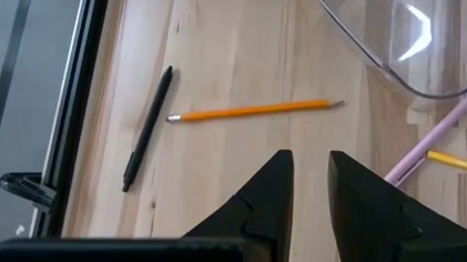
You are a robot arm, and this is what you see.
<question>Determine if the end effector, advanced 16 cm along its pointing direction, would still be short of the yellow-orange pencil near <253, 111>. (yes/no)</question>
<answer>Yes.</answer>
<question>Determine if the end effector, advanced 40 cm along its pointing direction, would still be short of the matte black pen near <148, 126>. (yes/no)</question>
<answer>No.</answer>
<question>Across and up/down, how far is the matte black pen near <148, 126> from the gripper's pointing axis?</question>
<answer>Left by 0.160 m and down by 0.100 m.</answer>
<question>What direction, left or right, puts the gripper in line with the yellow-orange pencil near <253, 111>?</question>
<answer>Left.</answer>
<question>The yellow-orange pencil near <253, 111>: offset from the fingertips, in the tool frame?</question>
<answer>Left by 0.042 m, down by 0.075 m and forward by 0.249 m.</answer>
